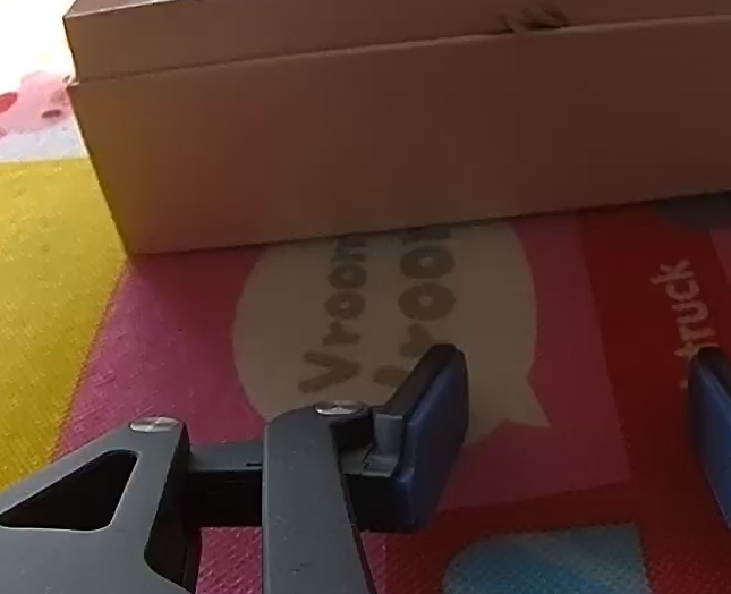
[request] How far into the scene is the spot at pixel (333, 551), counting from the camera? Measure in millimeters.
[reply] 78 millimeters
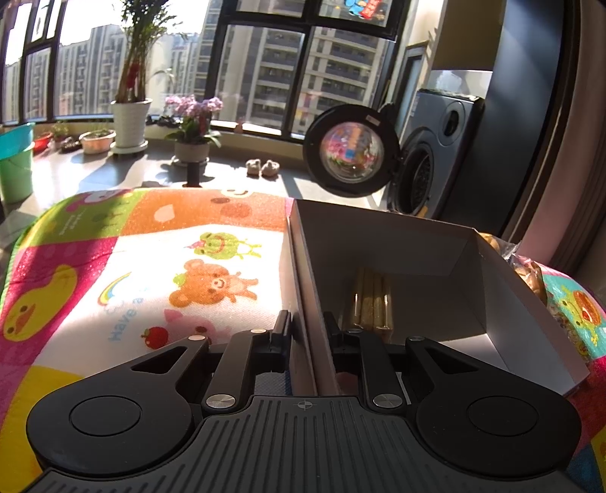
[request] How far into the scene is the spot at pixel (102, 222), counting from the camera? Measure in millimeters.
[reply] 307 millimeters
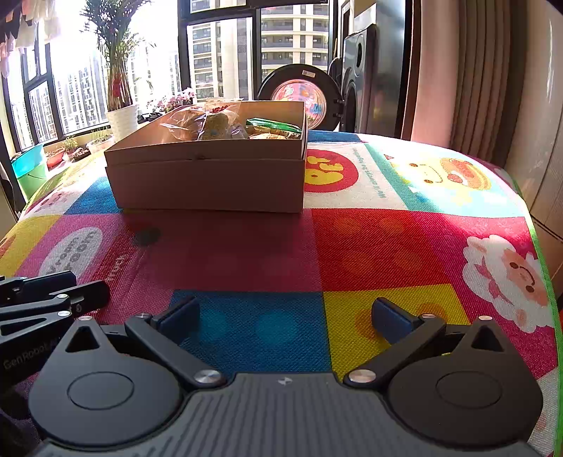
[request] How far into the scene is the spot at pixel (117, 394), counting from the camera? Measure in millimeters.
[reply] 42 millimeters
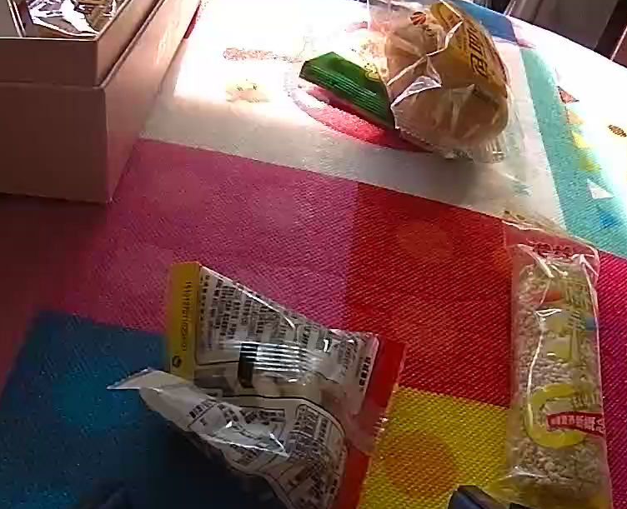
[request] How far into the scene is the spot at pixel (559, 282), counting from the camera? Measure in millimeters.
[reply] 213 millimeters
